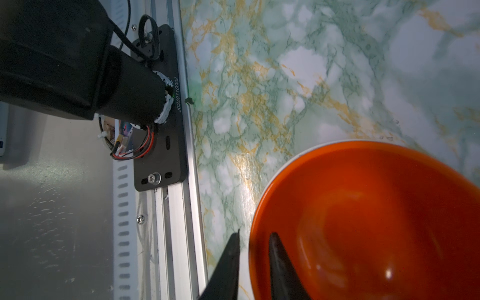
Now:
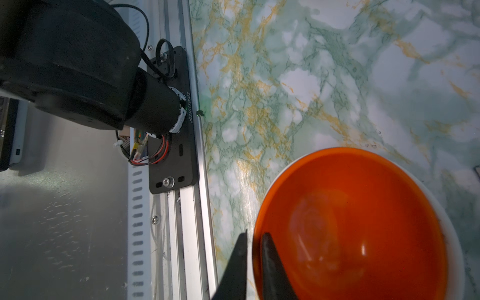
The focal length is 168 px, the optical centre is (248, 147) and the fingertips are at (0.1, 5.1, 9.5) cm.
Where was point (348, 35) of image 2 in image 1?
[361, 5]
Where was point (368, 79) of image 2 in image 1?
[384, 57]
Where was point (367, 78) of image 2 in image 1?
[383, 57]
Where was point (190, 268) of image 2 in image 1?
[179, 273]
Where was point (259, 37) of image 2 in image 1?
[256, 11]
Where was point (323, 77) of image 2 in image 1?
[330, 57]
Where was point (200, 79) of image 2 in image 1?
[189, 62]
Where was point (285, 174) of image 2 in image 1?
[285, 171]
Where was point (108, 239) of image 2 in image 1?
[93, 239]
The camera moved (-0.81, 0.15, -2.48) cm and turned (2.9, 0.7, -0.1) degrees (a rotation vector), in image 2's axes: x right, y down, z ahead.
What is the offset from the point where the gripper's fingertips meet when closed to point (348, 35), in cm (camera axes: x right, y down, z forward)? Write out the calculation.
Match in image 1: (361, 5)
Lens distortion: small
With the camera's turn undone = (361, 5) rotated by (-2.9, -0.7, 0.1) degrees = (354, 20)
Disparity in y = 20 - 35 = -15 px
Pixels from centre = 20 - 147 = -127 px
Depth = (focal length × move down - pixels from centre × move ahead) / disparity = (168 × 0.15 - (-127) × (-2.48)) / (-15) = (25.2 - 314.96) / (-15) = -289.76 / (-15) = 19.3 cm
Right of the camera ≈ 11.4 cm
Down from the camera ≈ -12.0 cm
Offset = (right, down, depth) - fingertips = (11.4, -12.0, 19.3) - (0.1, 5.1, 9.5) = (11.3, -17.1, 9.8) cm
Between the fingers? no
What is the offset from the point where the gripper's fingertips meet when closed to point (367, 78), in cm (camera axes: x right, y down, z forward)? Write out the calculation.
Match in image 1: (383, 57)
Lens distortion: small
With the camera's turn undone = (383, 57) rotated by (-2.9, -0.7, 0.1) degrees = (376, 69)
Disparity in x = 376 - 367 = 9 px, too small to triangulate
Estimated depth ≈ 18.0 cm
Right of the camera ≈ 12.6 cm
Down from the camera ≈ -6.8 cm
Offset = (right, down, depth) - fingertips = (12.6, -6.8, 18.0) - (0.1, 5.1, 9.5) = (12.5, -11.9, 8.5) cm
Between the fingers? no
